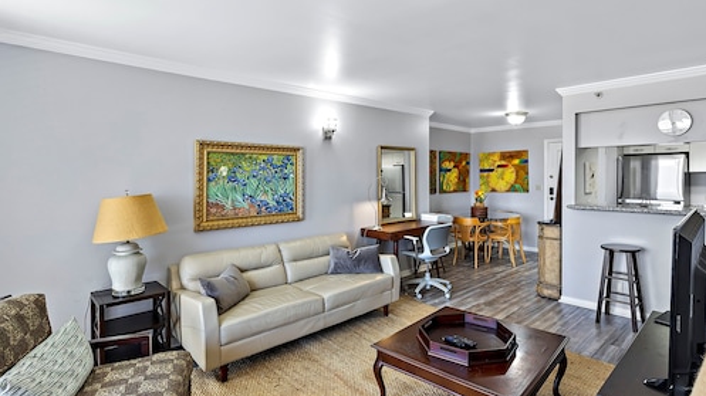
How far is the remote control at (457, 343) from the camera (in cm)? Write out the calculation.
Edges: (442, 337), (476, 347)
Physical span across the view ≈ 20.4 cm
Apparent span = √((476 - 442)² + (347 - 337)²) = 35 px
Focal length ≈ 410 px
Depth = focal length × physical span / apparent span = 410 × 20.4 / 35 = 239.0 cm
